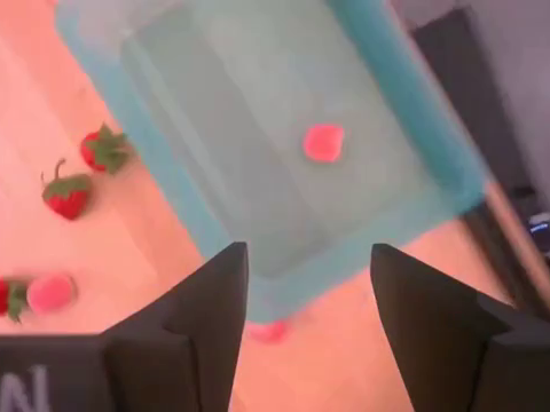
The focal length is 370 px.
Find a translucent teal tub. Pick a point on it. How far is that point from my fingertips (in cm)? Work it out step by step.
Where the fingertips would meet: pixel (303, 269), depth ≈ 10.9 cm
Translucent teal tub: pixel (219, 73), depth ≈ 30.4 cm
Forward = object depth - fingertip depth = 30.4 - 10.9 = 19.5 cm
Right of the fingertips ≈ -5.0 cm
Down from the fingertips ≈ -12.7 cm
Total distance = √(forward² + right² + down²) = √(19.5² + (-5.0)² + (-12.7)²) = 23.8 cm
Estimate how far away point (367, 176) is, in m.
0.308
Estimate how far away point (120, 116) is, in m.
0.310
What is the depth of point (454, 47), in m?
0.296
